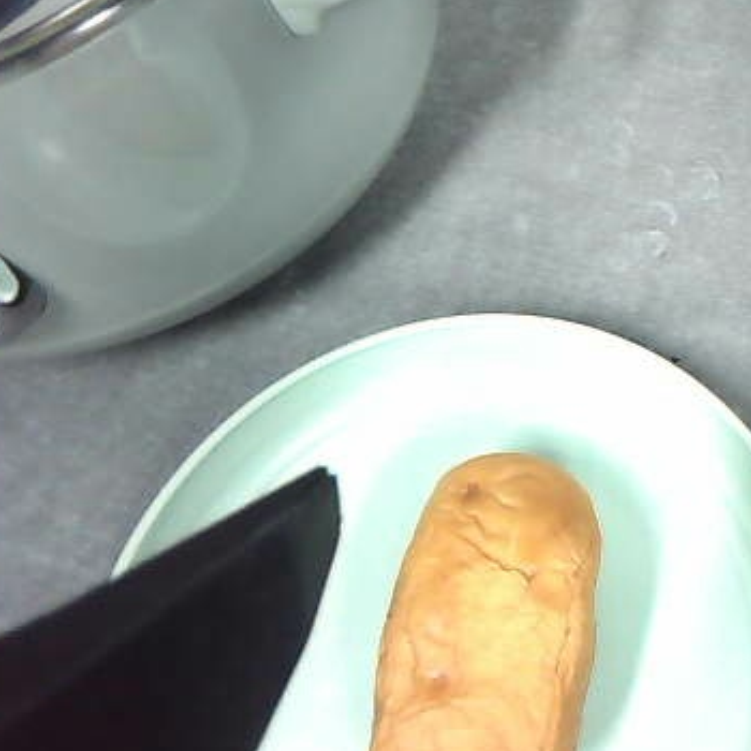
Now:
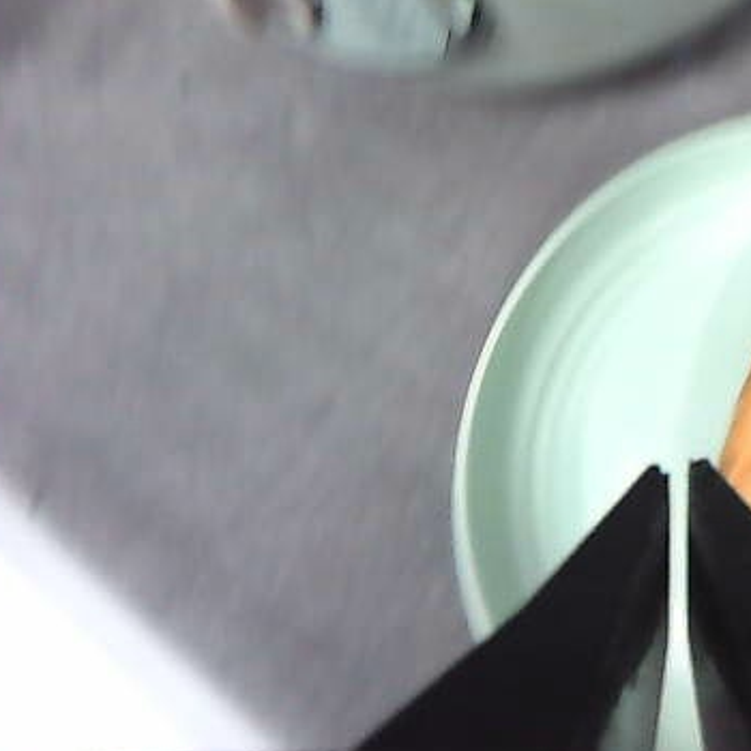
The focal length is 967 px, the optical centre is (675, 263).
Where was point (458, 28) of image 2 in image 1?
[4, 303]
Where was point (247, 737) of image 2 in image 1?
out of view
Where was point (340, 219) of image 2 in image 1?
out of view
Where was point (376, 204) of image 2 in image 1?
out of view
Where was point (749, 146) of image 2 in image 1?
[365, 364]
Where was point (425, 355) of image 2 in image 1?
hidden
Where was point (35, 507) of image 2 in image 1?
out of view
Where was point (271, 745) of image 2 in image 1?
out of view
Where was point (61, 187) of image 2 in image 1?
out of view
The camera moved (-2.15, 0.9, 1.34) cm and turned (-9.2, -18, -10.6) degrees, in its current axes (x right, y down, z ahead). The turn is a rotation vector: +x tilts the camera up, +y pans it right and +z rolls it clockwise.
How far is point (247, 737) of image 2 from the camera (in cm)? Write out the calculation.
Same point in image 1: out of view, so can't triangulate
Depth by eye ≈ 29.6 cm
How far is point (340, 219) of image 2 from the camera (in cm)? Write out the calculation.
Same point in image 1: out of view, so can't triangulate
Depth by eye ≈ 35.2 cm
